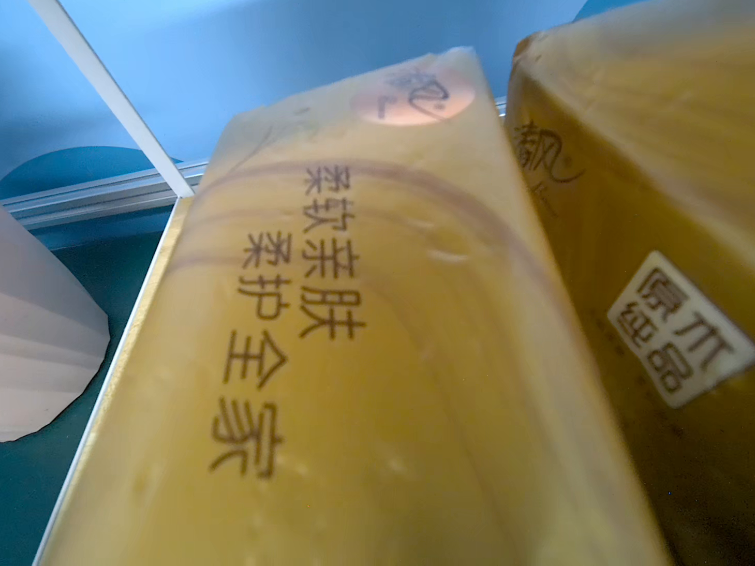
Your fingertips get to the thin white stick seen at (68, 30) if you move the hand 12 centimeters to the left, 11 centimeters up and 12 centimeters forward.
